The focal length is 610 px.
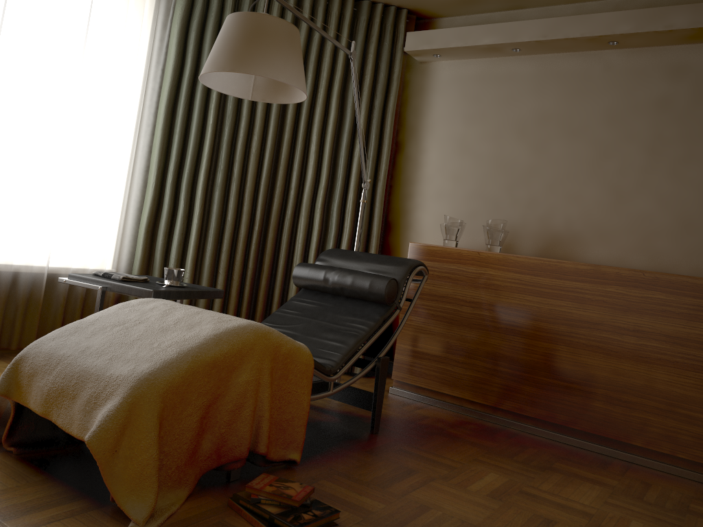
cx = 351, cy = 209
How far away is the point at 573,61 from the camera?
3.66m

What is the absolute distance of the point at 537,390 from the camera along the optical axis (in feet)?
10.1

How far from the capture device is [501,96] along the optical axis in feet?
12.7

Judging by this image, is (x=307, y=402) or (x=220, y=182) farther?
(x=220, y=182)

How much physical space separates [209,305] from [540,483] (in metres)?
2.22

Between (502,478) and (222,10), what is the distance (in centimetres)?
313

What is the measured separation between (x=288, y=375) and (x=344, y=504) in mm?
470

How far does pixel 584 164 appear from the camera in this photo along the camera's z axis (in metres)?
3.54

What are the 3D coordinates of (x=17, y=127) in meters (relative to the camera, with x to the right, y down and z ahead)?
(-1.73, -0.42, 3.14)

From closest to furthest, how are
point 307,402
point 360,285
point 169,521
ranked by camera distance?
point 169,521
point 307,402
point 360,285

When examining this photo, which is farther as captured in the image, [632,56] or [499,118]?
[499,118]

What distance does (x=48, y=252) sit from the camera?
3305mm

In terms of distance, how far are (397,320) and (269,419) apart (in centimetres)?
212

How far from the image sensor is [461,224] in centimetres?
359

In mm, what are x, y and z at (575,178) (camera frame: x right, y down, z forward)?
(1315, -177, 3558)

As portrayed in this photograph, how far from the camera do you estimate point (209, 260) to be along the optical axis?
375cm

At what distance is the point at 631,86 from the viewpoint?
346 cm

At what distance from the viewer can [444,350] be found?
340 centimetres

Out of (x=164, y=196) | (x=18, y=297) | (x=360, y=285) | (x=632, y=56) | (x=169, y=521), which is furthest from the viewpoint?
(x=164, y=196)

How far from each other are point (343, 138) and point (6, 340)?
2264 mm

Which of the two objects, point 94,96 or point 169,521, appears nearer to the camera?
point 169,521

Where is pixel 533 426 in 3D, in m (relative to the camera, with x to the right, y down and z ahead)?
(0.93, 1.12, 3.11)

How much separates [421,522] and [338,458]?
0.54 m
